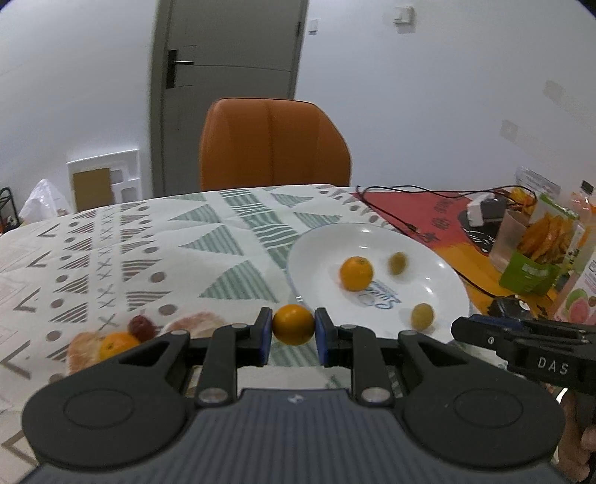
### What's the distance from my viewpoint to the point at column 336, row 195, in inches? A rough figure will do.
Roughly 20 in from the viewpoint.

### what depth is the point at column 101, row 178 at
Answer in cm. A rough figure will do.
125 cm or so.

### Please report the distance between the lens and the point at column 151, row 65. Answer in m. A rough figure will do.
Estimated at 1.10 m.

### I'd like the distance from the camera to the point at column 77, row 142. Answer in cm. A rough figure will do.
Estimated at 111 cm.

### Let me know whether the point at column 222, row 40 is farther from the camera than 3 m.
no

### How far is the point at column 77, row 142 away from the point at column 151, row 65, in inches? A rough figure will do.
They're about 23 in apart.

